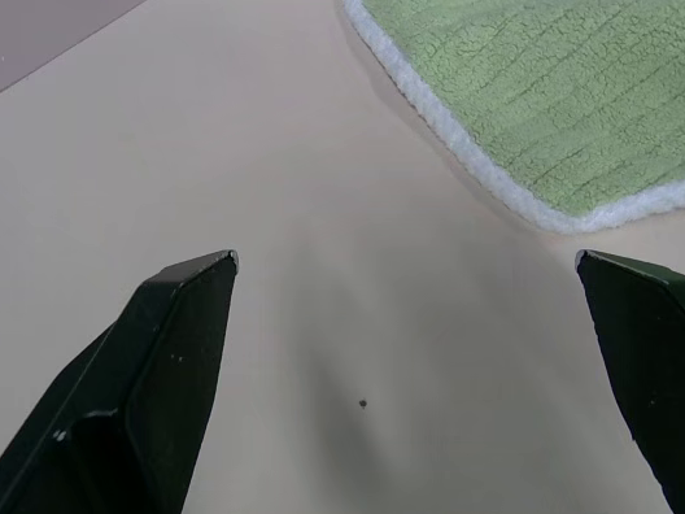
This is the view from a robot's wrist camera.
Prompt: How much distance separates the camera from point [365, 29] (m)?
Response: Its depth is about 0.238 meters.

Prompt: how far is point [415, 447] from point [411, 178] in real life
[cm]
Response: Somewhere around 10.0 centimeters.

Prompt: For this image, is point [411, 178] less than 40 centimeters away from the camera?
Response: Yes.

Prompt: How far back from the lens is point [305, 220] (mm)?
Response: 208 millimeters or so.

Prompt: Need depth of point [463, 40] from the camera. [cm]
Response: Estimated at 21.5 centimeters.

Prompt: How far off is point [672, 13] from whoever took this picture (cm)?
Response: About 18.6 centimeters from the camera.

